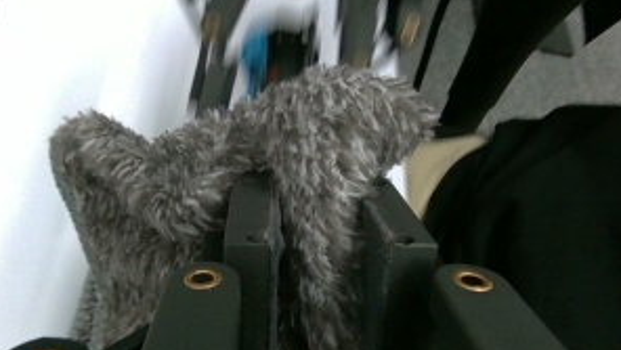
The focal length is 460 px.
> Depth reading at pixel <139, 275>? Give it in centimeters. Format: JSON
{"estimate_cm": 9.5}
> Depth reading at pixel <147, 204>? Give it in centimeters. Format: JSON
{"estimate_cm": 9.2}
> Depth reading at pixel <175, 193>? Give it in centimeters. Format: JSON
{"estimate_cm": 9.2}
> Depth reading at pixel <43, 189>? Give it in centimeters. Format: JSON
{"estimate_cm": 24.1}
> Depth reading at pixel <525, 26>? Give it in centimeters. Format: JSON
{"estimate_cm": 45.7}
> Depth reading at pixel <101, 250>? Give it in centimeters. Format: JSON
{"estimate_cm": 9.4}
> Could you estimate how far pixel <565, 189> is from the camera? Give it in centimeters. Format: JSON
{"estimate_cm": 36.3}
